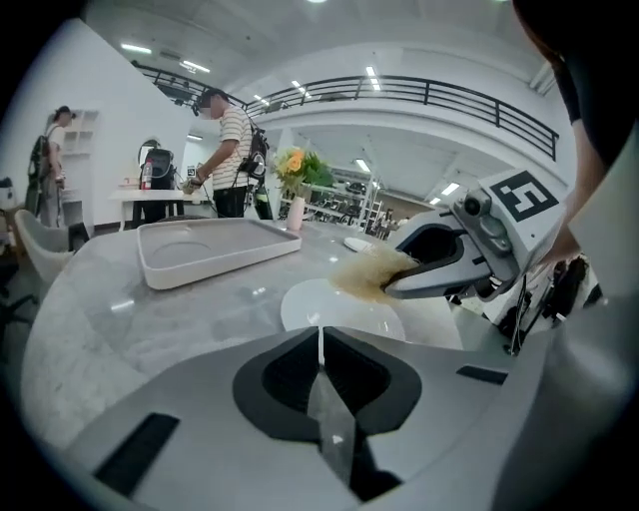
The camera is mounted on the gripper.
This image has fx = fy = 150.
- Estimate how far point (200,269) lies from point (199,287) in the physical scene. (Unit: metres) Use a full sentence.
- Measured in 3D, the distance from point (199,287) to point (200,269) is 0.023 m.
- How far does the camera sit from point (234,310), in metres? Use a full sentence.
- Point (234,310) lies at roughly 0.148 m from the camera.
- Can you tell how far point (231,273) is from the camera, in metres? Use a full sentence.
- Measured from the camera, point (231,273) is 0.207 m away.
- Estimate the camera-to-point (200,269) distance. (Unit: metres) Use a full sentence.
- The camera sees point (200,269) at a depth of 0.166 m.
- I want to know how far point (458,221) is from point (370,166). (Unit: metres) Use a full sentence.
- Taking depth into account, point (458,221) and point (370,166) are 4.565 m apart.
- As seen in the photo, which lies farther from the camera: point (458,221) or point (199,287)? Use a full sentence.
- Checking point (458,221) against point (199,287), the farther from the camera turns out to be point (199,287).
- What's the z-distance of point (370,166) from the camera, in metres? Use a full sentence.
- Point (370,166) appears at a camera distance of 3.779 m.
